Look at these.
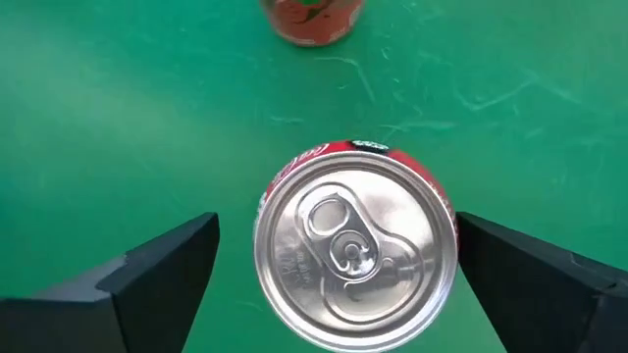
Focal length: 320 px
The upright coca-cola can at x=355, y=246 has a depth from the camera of 93 mm.
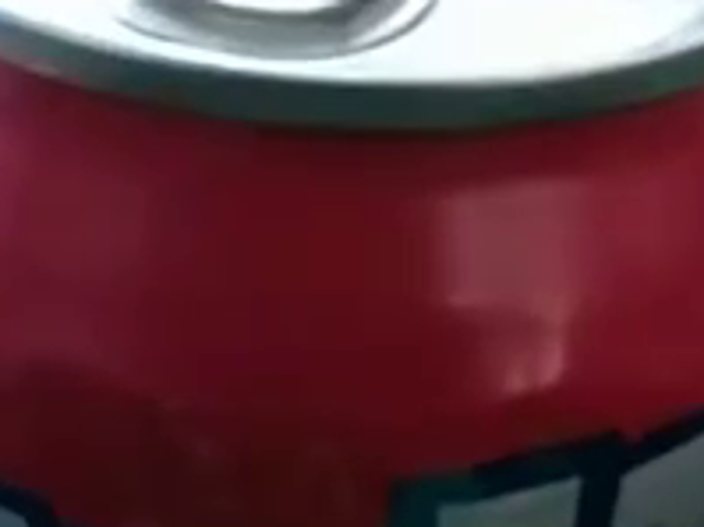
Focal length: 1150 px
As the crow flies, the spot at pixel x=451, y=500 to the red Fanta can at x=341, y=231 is 16 mm.
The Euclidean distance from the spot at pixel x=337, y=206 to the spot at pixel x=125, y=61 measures 13 mm.
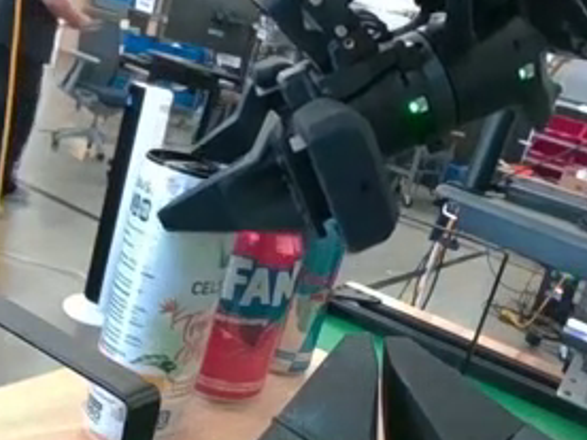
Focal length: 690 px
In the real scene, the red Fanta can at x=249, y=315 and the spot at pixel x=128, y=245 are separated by 101 mm, point to point.
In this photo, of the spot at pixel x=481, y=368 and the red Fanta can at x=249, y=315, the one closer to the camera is the red Fanta can at x=249, y=315.
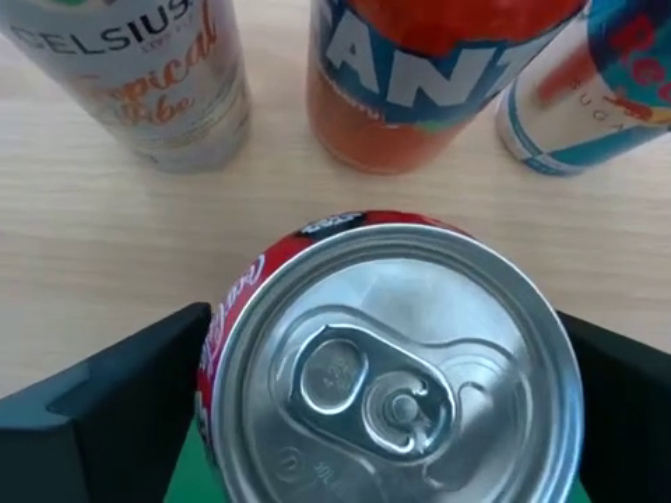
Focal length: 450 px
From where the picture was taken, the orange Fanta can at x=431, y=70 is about 104 mm away.
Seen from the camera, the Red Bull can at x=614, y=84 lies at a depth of 137 mm.
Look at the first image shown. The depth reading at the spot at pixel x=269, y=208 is 96 mm.
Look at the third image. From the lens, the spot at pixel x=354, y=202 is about 289 mm away.
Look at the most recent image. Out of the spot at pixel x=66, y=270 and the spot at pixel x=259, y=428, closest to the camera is the spot at pixel x=259, y=428.
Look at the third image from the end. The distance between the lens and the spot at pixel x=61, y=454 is 60 mm.
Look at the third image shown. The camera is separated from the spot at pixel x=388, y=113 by 340 mm.
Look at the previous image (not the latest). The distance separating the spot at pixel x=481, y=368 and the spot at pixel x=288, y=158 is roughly 516 mm.
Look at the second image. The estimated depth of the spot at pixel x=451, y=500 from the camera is 61 mm.
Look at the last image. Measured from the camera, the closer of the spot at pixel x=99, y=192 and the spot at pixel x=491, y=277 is the spot at pixel x=491, y=277.
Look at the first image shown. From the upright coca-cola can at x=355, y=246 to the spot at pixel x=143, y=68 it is 220 mm.
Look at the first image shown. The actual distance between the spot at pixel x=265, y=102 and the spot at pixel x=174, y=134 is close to 70 mm.
